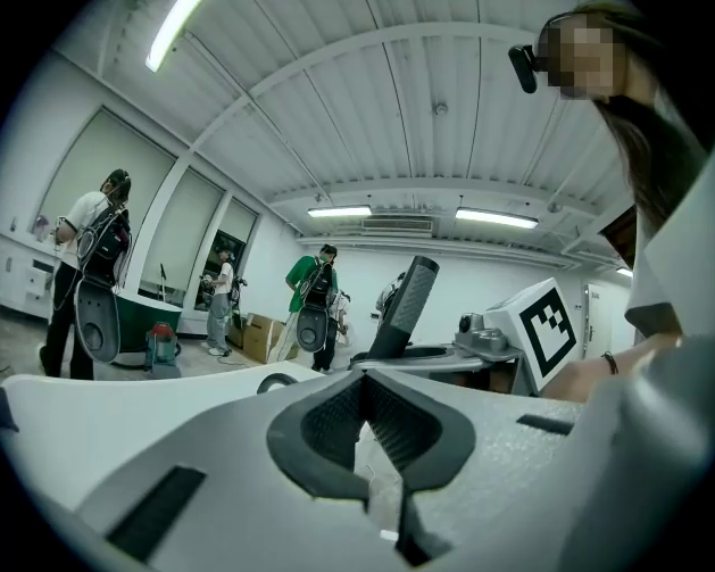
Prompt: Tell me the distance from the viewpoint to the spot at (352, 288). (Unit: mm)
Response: 3802 mm

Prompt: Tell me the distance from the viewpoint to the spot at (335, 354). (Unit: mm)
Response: 2878 mm

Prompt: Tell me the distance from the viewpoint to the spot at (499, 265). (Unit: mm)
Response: 2839 mm

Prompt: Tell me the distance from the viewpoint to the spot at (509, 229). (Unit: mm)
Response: 2383 mm

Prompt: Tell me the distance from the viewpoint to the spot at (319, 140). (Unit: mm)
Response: 1742 mm

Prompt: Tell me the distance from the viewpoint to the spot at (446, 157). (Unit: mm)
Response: 1627 mm

